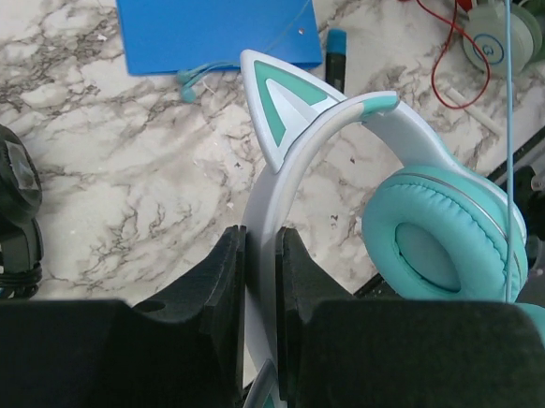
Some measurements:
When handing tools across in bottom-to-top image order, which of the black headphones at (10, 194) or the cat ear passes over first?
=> The black headphones
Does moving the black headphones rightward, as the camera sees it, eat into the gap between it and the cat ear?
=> Yes
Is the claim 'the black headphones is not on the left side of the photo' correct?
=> No
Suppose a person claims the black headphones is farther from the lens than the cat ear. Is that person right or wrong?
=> Right
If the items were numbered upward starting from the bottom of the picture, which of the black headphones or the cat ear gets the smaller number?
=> The black headphones
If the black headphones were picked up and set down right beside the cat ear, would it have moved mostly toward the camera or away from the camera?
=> Toward the camera
